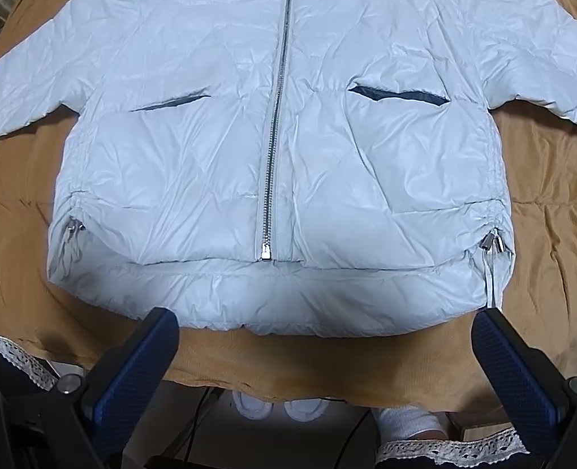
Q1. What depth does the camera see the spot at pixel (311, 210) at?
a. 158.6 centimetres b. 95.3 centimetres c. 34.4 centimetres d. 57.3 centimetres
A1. c.

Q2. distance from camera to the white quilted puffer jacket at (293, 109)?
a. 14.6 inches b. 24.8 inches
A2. a.

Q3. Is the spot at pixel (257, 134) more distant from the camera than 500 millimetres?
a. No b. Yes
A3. a.

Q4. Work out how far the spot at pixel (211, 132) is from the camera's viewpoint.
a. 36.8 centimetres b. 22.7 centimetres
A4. a.

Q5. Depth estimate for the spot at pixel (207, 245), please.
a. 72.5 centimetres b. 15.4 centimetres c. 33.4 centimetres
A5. c.

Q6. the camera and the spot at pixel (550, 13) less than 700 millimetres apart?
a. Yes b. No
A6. a.

